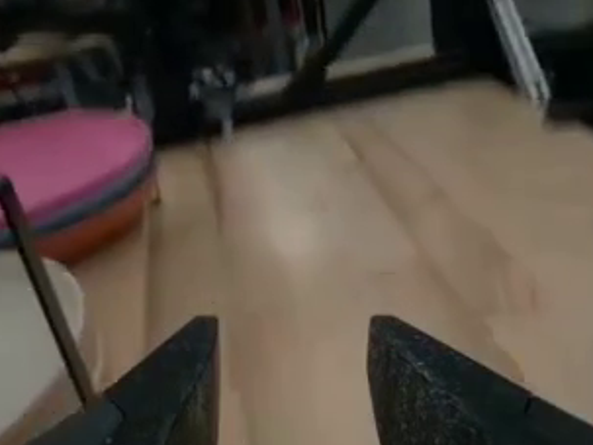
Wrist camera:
Question: How far away does the spot at pixel (x=296, y=314) sit from the point where this was shot?
Answer: ~40.6 cm

Question: Under 70 cm from the camera, the spot at pixel (x=429, y=244)? Return a boolean.
Answer: true

Question: From the camera's point of view, which is nearer: the spot at pixel (x=319, y=396) or the spot at pixel (x=175, y=116)?
Answer: the spot at pixel (x=319, y=396)

Question: How far into the scene is the spot at pixel (x=59, y=324), counting from the camera?
Answer: ~17.8 cm

Question: How far from the camera would you say the spot at pixel (x=91, y=134) is?
Answer: ~48.8 cm

Question: the depth at the spot at pixel (x=545, y=275)?
Answer: ~41.1 cm

